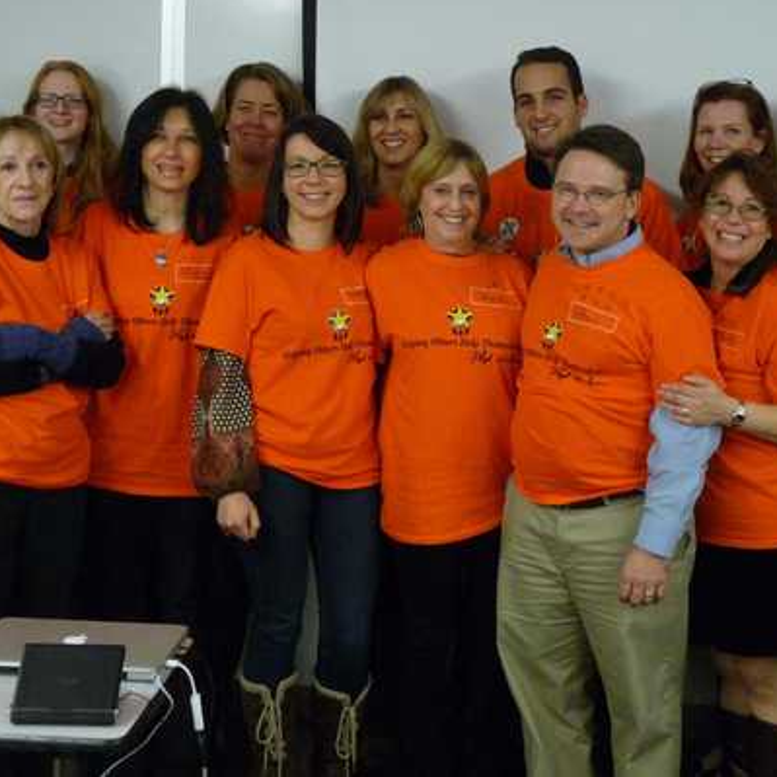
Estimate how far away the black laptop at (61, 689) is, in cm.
161.4
